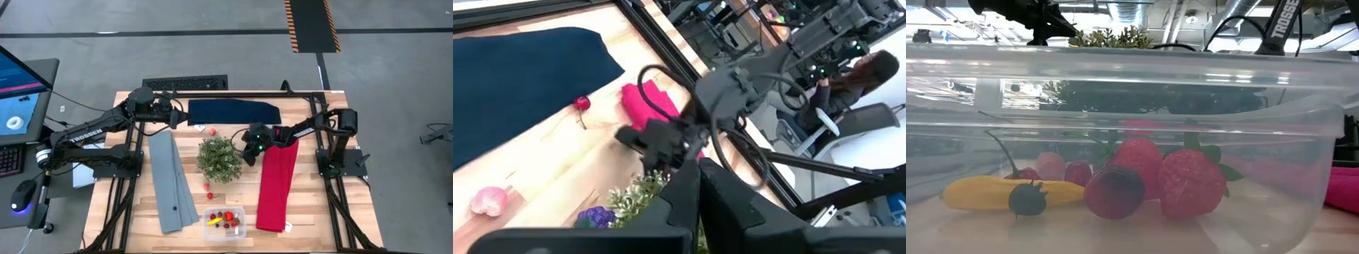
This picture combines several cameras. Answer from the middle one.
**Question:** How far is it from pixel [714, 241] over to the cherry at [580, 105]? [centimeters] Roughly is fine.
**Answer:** 39 cm

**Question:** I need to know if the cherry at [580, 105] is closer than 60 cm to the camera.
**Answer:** yes

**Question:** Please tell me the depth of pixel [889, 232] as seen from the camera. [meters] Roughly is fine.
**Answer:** 0.04 m

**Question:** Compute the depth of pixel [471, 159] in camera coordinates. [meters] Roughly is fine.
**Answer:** 0.30 m

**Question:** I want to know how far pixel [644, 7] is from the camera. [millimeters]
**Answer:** 772 mm

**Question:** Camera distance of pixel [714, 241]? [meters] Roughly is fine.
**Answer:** 0.08 m

